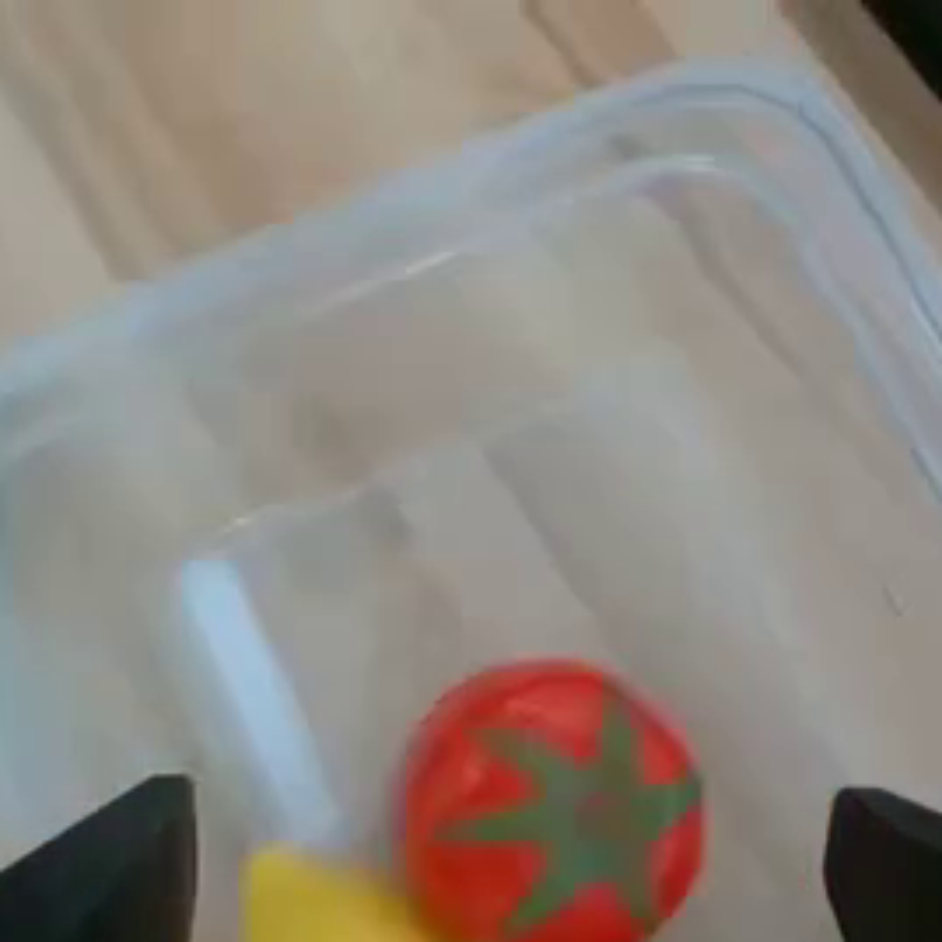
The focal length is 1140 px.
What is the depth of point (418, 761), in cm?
19.8
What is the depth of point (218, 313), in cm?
18.9
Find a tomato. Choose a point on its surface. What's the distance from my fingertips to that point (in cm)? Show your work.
Where the fingertips would meet: pixel (509, 835), depth ≈ 10.9 cm
Tomato: pixel (551, 786), depth ≈ 18.5 cm
Ahead = object depth - fingertip depth = 18.5 - 10.9 = 7.6 cm
Right of the fingertips ≈ 1.4 cm
Down from the fingertips ≈ 0.5 cm
Distance = √(ahead² + right² + down²) = √(7.6² + 1.4² + 0.5²) = 7.7 cm
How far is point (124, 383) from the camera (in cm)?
19.4
